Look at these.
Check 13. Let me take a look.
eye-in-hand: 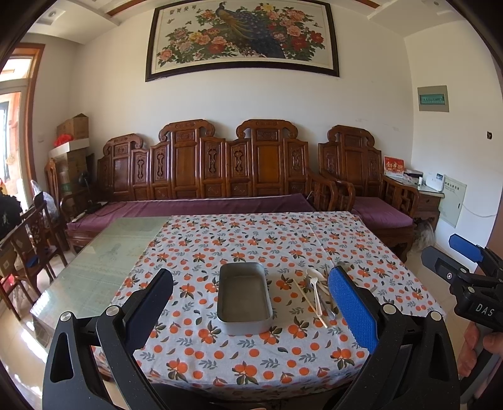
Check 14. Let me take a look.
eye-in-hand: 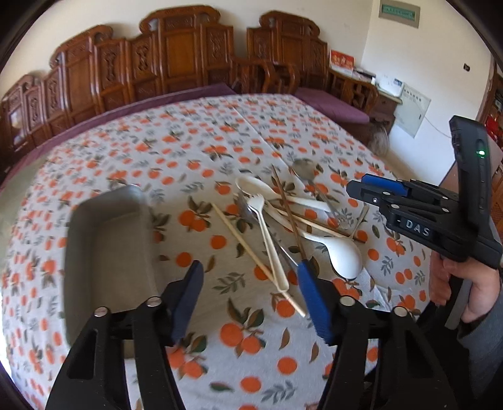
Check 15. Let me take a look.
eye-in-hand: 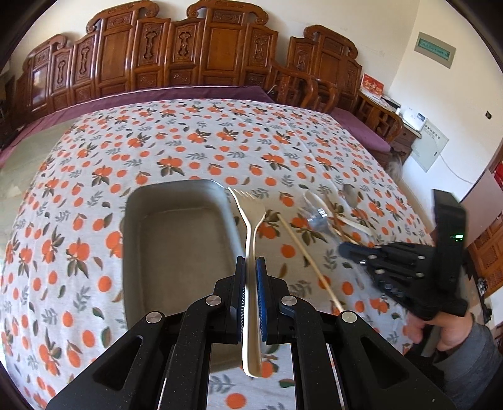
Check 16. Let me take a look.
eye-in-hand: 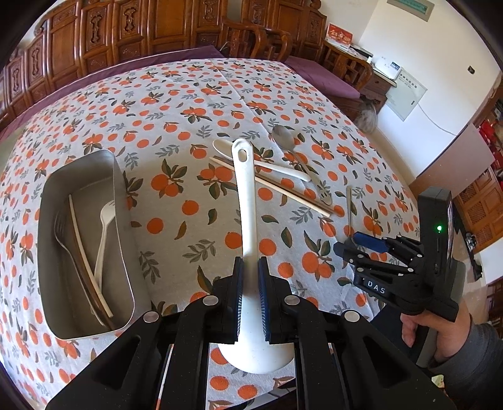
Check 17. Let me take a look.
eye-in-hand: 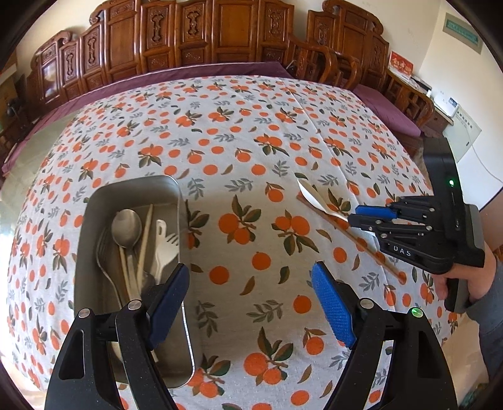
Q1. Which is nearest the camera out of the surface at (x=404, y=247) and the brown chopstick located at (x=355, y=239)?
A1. The surface at (x=404, y=247).

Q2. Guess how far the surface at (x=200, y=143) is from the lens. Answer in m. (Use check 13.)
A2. 1.53 m.

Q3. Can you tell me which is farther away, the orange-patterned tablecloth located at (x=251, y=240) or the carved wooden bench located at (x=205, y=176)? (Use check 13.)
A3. The carved wooden bench.

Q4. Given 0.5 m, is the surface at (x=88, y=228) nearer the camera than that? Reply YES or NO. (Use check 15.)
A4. YES.

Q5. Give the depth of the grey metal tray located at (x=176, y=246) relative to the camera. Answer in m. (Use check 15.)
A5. 0.23 m.

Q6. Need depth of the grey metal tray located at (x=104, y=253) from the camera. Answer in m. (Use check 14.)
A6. 0.21 m.

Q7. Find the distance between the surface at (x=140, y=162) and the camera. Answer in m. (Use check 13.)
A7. 1.55 m.

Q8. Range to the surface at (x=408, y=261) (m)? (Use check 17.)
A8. 0.13 m.

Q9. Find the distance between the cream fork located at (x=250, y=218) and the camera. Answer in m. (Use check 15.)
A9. 0.16 m.

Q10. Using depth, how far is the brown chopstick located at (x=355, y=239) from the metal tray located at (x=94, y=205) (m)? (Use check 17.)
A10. 0.34 m.

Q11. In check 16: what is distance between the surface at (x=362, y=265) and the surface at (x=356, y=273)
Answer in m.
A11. 0.02 m.

